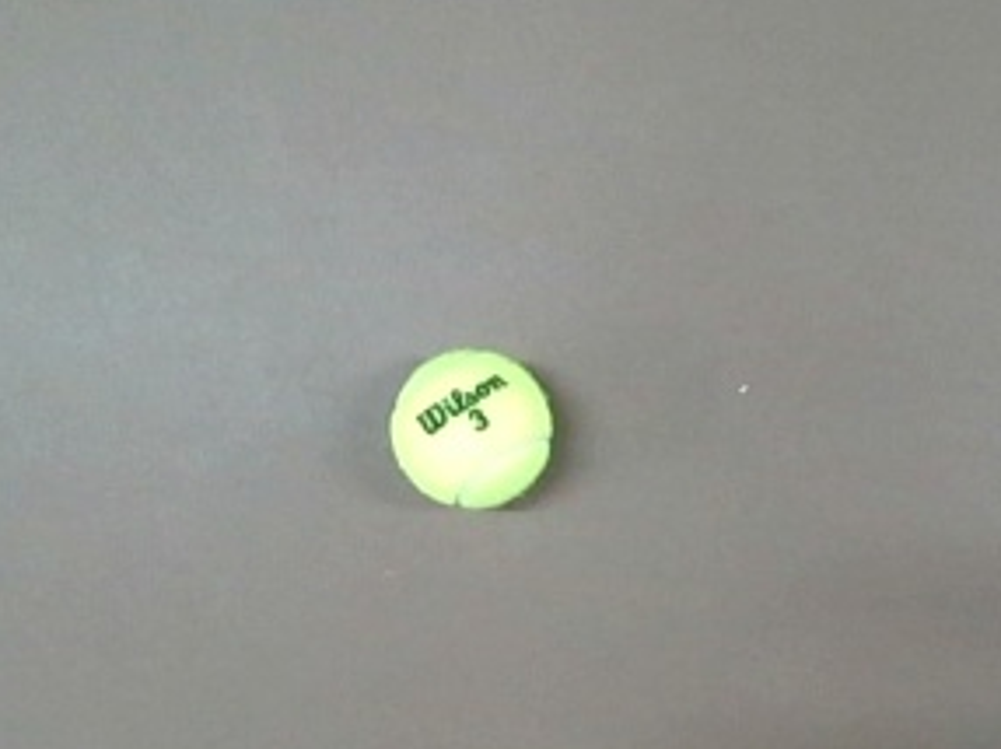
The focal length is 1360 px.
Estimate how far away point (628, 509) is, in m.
0.626
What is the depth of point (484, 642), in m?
0.630
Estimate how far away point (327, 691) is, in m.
0.631
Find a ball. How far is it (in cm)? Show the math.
Position in the image: (470, 428)
Edges: (390, 430), (551, 430)
Apparent span = 551 - 390 = 161 px
Real span ~ 6.7 cm
Distance = focal length * real span / apparent span = 1360 * 6.7 / 161 = 56.6 cm
